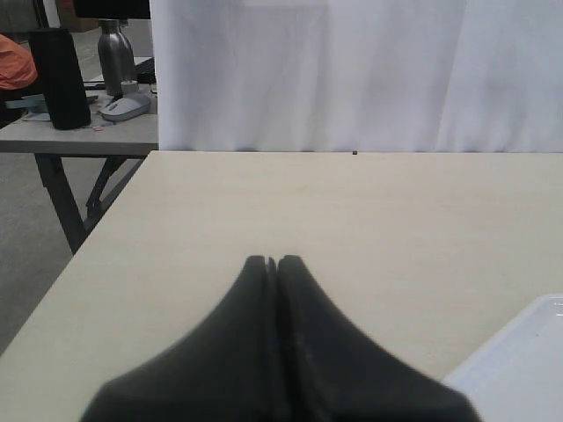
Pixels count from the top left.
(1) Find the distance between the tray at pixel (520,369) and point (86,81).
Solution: ~1.389 meters.
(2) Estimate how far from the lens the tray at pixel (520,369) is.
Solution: ~0.357 meters.
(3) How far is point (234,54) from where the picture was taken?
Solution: ~0.681 meters.
